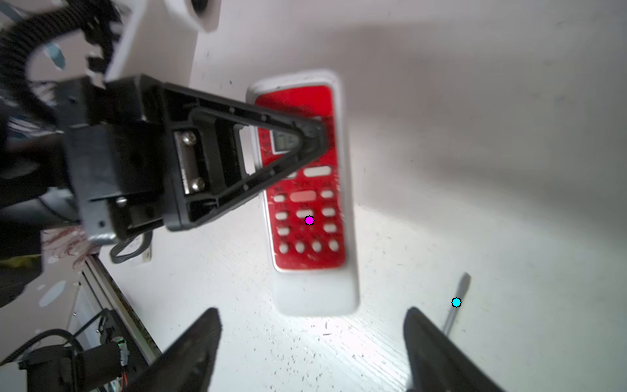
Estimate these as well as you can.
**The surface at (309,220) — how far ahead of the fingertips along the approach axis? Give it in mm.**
41 mm

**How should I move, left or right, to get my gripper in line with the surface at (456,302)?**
Right

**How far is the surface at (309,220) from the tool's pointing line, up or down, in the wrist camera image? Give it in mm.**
Up by 19 mm

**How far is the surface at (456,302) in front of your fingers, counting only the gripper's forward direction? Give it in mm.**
61 mm

